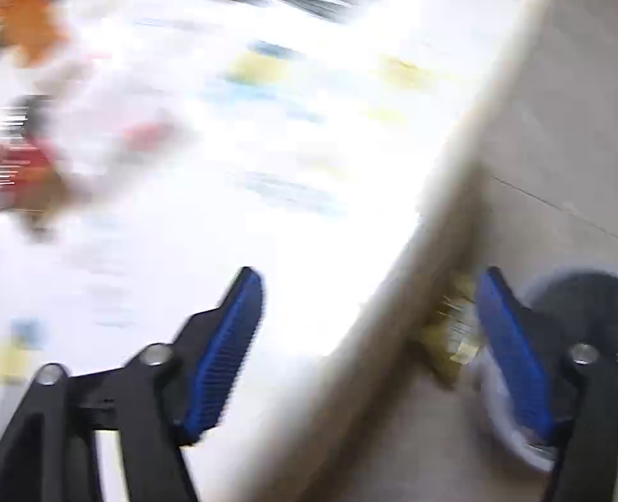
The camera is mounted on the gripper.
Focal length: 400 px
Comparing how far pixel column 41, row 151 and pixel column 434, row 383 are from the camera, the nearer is pixel column 41, row 151.
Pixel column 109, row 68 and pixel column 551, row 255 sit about 73.0 centimetres from each other.
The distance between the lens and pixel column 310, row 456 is 19.3 centimetres.
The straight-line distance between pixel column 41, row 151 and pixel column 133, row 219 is 10.4 centimetres.
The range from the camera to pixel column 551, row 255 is 62.1 centimetres.
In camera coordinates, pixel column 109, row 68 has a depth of 32.7 centimetres.
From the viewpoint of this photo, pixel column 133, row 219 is 23.9 centimetres away.
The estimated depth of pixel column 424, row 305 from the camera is 58.4 centimetres.
